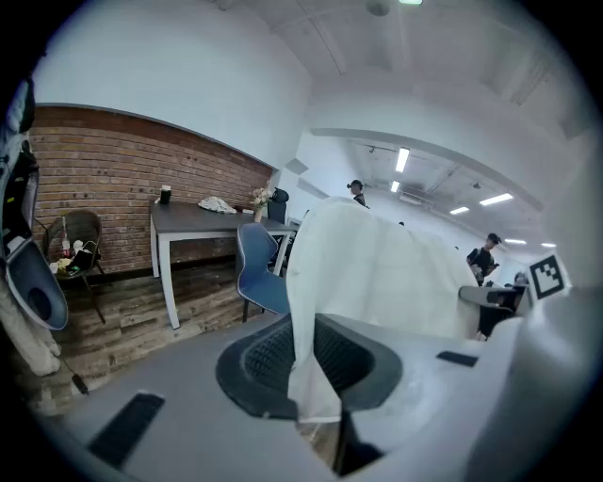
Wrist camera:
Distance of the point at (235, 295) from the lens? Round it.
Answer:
4 ft
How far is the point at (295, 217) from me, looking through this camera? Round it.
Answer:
10 ft
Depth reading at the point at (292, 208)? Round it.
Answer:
9 ft
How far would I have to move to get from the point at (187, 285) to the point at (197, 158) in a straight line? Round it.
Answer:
4 ft
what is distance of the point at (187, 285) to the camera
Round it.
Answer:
4 ft
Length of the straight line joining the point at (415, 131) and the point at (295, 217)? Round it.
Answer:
8 ft
